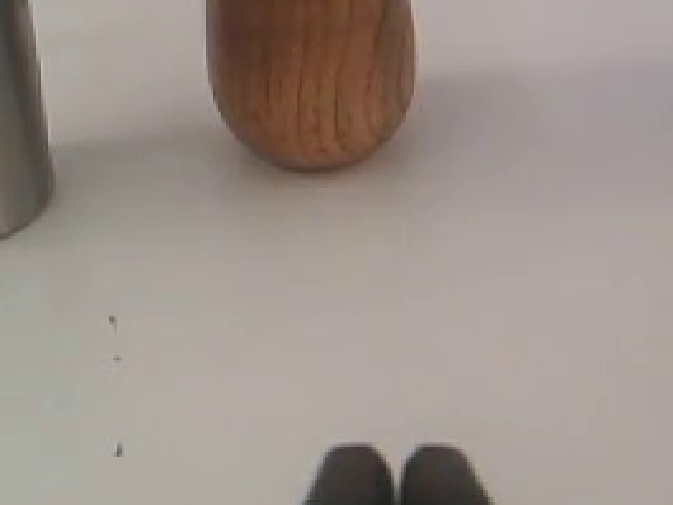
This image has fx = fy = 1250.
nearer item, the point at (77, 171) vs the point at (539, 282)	point at (539, 282)
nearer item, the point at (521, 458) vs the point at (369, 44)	point at (521, 458)
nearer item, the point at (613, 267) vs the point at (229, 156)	point at (613, 267)
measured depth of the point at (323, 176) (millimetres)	479
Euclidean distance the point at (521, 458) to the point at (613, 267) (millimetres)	97
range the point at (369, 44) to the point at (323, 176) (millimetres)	60
